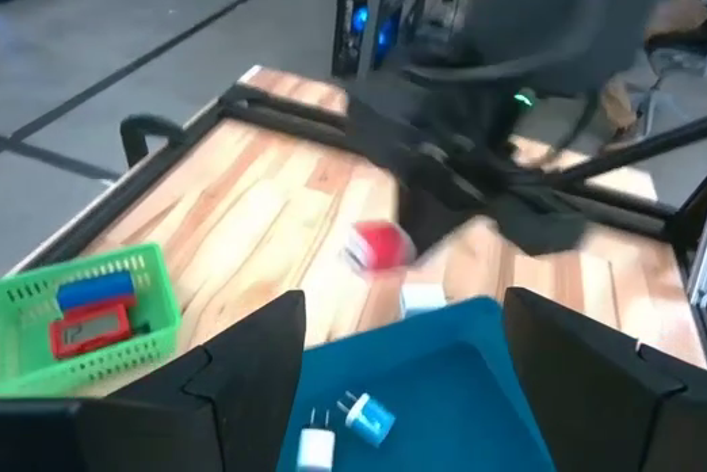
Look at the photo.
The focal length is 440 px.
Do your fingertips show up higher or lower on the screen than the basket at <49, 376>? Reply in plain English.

The fingertips are higher in the picture.

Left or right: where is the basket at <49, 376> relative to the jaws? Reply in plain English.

Relative to the end effector, the basket at <49, 376> falls on the left.

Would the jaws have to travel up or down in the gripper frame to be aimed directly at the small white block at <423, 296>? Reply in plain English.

In gripper coordinates, the vertical direction toward the small white block at <423, 296> is down.

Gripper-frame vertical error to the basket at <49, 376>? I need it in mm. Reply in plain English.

In the gripper's own frame, the vertical correction needed to align with the basket at <49, 376> is 174 mm down.

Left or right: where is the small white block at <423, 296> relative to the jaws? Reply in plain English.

Relative to the end effector, the small white block at <423, 296> falls on the right.

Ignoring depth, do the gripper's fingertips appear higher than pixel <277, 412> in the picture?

Yes.

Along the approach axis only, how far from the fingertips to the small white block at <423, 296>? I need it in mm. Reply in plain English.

Projected onto the approach axis, the distance from the fingertips to the small white block at <423, 296> comes to 342 mm.

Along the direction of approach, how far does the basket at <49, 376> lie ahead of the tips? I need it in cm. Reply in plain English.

Along the tool axis, the basket at <49, 376> sits beyond the tool tip by 19 cm.

